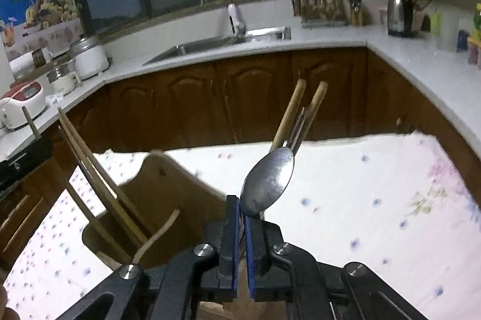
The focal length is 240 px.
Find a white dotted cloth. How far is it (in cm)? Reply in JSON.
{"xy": [385, 202], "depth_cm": 28.5}
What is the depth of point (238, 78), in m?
1.132
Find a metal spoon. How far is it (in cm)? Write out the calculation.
Position in the image: (268, 177)
Endpoints: (242, 211), (291, 151)
Apparent size = √((291 - 242)² + (211 - 151)²) = 77 px
True size ≈ 3.6 cm
Distance from the camera = focal length · true size / apparent size = 240 · 3.6 / 77 = 11.2 cm
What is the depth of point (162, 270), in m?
0.072
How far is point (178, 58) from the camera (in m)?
1.171
